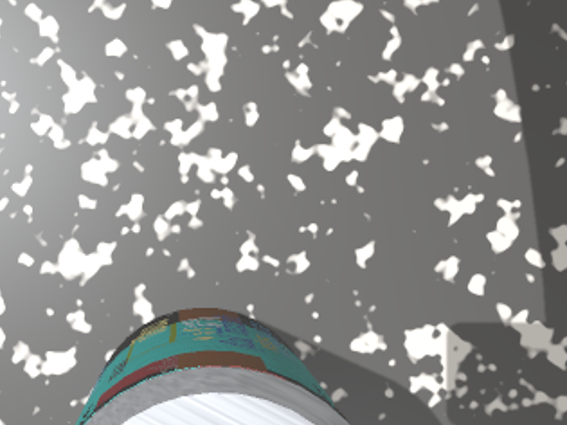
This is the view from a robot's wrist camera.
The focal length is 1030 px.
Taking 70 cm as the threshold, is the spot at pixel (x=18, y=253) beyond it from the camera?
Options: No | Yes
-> No
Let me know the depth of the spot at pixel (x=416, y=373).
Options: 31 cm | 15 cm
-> 31 cm
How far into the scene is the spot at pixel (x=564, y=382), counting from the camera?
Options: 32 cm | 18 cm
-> 32 cm
